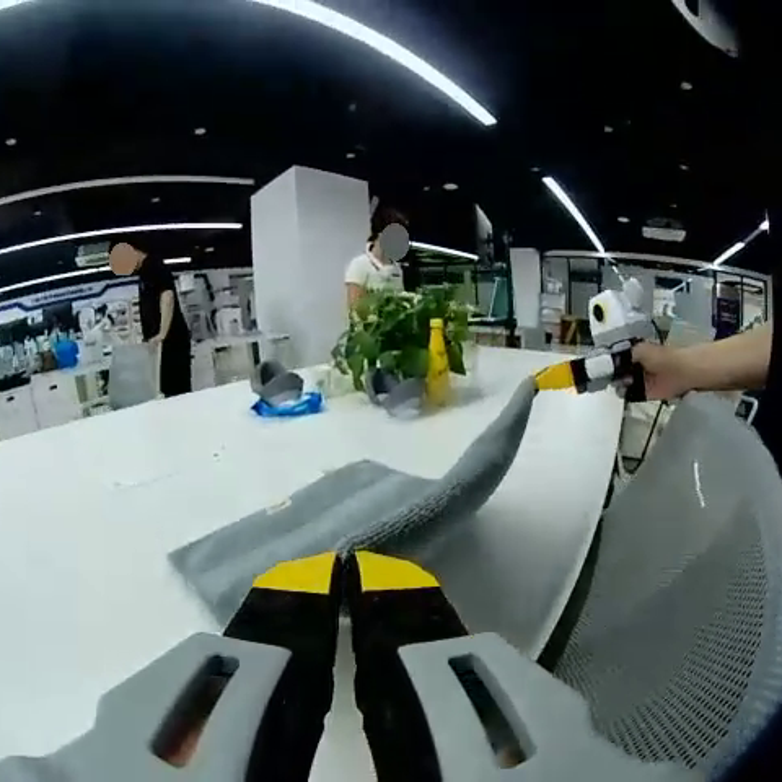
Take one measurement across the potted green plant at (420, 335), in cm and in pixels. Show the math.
True size ≈ 36.5 cm
Edge pixels: (336, 343), (468, 332)
Size in pixels = √((468 − 336)² + (343 − 332)²) = 132 px
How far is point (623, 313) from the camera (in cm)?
29.5
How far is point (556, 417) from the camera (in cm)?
70.1
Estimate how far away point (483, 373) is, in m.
1.19
